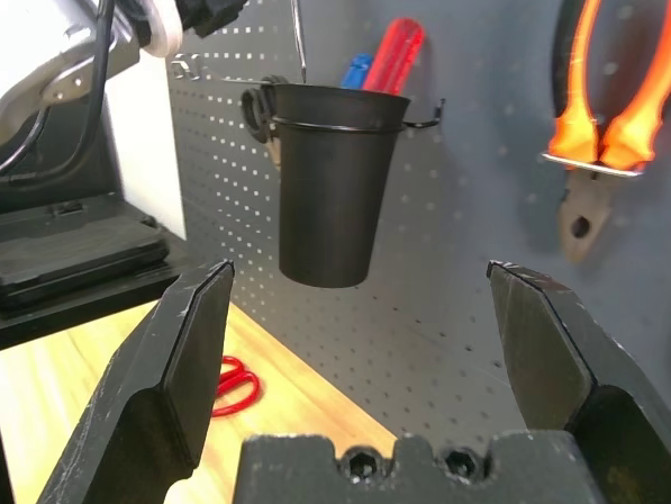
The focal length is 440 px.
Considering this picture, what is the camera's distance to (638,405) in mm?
72

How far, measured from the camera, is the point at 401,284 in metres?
0.368

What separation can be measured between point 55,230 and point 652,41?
3.753ft

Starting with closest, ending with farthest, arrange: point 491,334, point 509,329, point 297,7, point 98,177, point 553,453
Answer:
point 553,453, point 509,329, point 491,334, point 297,7, point 98,177

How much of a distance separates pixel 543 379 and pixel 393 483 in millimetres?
54

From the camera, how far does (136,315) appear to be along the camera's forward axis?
0.605 m

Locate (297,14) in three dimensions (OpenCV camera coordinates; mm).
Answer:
(-33, -207, 383)

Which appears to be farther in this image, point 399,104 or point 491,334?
point 491,334

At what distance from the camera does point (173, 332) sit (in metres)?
0.090

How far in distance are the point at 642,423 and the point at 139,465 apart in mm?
84

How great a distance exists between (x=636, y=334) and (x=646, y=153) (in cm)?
10.0

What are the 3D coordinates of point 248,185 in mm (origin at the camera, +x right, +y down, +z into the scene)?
(-101, -79, 518)

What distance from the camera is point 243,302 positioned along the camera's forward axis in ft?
1.982

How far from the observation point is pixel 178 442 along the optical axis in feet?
0.285

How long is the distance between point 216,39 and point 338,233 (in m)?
0.348

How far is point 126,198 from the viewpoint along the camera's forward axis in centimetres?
133.0

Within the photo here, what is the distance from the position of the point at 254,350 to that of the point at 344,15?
37.6cm

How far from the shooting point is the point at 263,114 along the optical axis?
0.399 meters

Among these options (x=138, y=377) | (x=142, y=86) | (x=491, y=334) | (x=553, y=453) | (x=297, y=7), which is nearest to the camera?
(x=553, y=453)

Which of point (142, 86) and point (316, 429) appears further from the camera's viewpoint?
point (142, 86)

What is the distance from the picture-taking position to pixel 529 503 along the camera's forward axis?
52mm

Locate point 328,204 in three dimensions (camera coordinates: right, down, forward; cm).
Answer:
(-0.4, -2.8, 26.1)

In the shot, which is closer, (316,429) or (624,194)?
(624,194)
